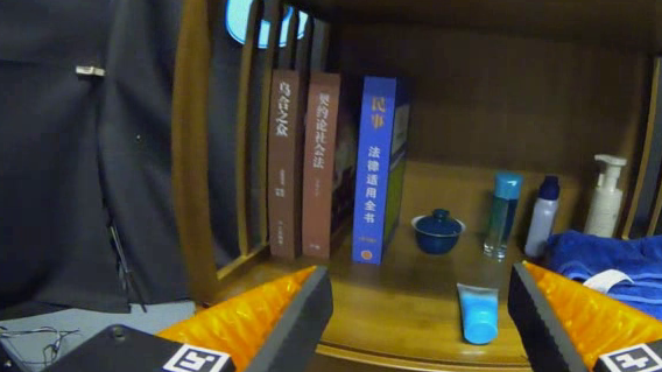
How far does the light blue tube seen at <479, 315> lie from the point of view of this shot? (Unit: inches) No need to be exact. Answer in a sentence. The light blue tube seen at <479, 315> lies at roughly 14 in from the camera.
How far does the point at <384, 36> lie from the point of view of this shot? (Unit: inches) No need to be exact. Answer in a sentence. The point at <384, 36> lies at roughly 23 in from the camera.
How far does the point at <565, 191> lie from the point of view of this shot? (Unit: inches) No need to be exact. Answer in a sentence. The point at <565, 191> lies at roughly 22 in from the camera.
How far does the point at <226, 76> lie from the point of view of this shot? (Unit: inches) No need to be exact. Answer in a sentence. The point at <226, 76> lies at roughly 39 in from the camera.
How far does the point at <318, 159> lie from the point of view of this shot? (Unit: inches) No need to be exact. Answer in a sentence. The point at <318, 159> lies at roughly 19 in from the camera.
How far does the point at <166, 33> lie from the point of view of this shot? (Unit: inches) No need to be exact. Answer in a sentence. The point at <166, 33> lies at roughly 41 in from the camera.
